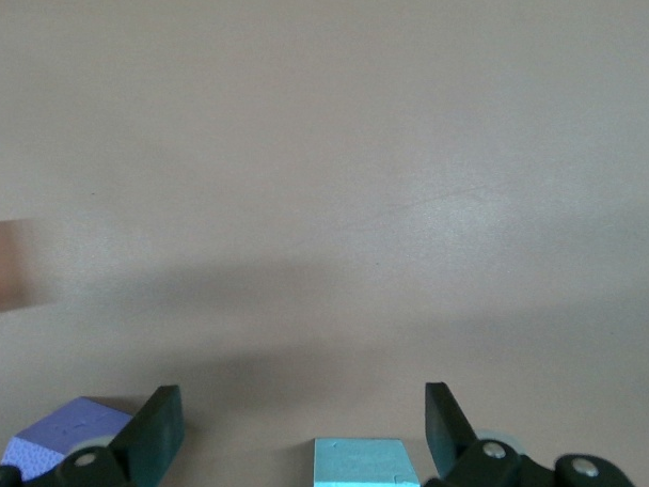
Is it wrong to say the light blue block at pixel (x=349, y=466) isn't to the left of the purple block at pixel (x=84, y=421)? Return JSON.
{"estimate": "no"}
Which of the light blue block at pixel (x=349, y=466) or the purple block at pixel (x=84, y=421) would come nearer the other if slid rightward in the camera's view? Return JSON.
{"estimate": "the purple block"}
